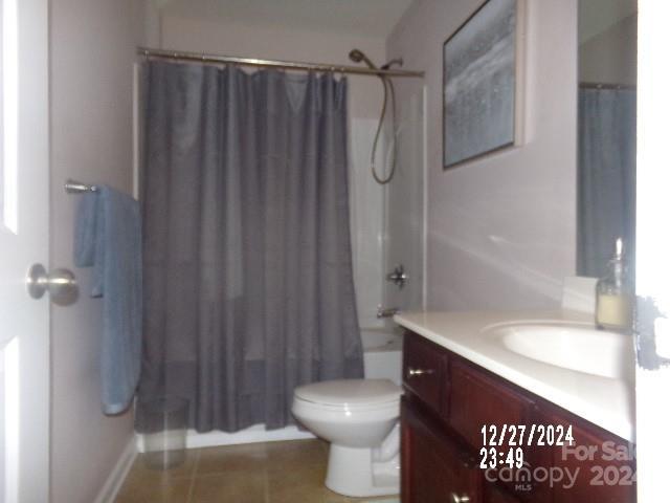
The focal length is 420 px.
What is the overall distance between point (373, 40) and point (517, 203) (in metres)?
1.97

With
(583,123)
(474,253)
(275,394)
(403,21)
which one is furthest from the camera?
(403,21)

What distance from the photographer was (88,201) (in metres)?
1.38

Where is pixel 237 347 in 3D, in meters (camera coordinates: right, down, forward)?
(-0.48, 0.47, 2.08)

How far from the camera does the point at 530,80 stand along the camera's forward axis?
138 cm

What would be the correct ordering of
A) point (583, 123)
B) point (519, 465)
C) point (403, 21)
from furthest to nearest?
point (403, 21)
point (583, 123)
point (519, 465)

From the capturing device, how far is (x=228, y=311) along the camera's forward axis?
6.68ft

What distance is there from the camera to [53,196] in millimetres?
1214

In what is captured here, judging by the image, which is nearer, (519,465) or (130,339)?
(519,465)

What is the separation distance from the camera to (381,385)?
1.79m

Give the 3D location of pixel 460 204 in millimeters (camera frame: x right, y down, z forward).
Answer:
(556, -207, 1870)

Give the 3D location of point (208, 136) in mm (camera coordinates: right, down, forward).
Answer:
(-611, -555, 2035)

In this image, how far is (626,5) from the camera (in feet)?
3.40

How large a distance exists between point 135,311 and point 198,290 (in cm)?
41

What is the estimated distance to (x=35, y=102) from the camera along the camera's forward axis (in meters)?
0.75

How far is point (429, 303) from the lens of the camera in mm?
2182

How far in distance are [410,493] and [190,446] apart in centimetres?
142

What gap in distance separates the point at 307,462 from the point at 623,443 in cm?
172

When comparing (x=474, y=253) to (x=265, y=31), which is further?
(x=265, y=31)

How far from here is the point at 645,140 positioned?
36 cm

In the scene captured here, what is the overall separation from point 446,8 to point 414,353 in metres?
1.72

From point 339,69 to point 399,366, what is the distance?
160cm
